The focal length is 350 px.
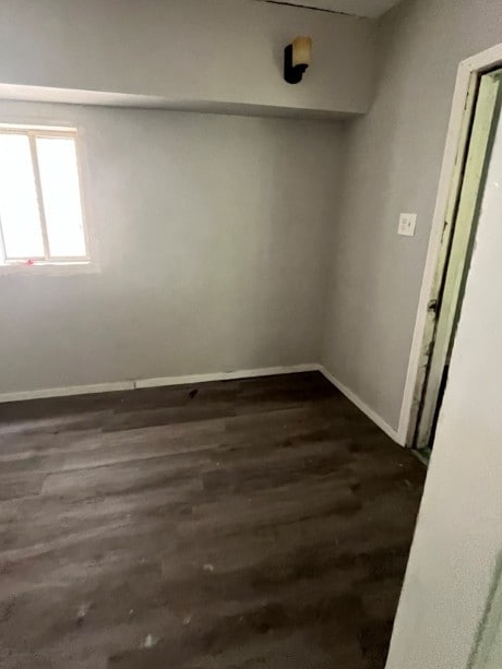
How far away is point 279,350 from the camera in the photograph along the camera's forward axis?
291 centimetres

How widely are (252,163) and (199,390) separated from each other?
1.66 metres

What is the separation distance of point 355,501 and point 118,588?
108 centimetres

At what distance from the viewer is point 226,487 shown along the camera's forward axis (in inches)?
71.7

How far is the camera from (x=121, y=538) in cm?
153

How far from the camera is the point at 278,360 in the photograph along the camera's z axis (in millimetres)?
2952

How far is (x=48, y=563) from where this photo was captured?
142 centimetres

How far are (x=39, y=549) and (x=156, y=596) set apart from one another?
532 mm

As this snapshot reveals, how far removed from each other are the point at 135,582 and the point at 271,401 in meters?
1.40

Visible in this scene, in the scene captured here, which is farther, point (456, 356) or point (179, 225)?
point (179, 225)

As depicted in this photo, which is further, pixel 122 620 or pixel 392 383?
pixel 392 383

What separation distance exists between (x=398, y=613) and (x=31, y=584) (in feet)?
4.30

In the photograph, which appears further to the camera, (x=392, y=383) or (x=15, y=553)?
(x=392, y=383)

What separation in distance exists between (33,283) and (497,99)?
8.93ft

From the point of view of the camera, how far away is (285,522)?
1.66 metres

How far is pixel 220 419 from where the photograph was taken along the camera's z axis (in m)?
2.34

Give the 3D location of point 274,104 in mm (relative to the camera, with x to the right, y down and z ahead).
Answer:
(131, -1329, 1931)

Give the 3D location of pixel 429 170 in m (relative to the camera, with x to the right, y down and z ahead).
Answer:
(0.90, -0.84, 1.78)

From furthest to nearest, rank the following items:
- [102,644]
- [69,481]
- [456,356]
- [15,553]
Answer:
1. [69,481]
2. [15,553]
3. [102,644]
4. [456,356]

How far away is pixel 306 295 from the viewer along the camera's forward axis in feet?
9.15

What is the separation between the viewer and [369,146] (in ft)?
7.15

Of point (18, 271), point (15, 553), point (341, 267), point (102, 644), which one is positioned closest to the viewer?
point (102, 644)

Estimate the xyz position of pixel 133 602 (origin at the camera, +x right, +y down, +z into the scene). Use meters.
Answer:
(-0.41, 0.93, 1.31)
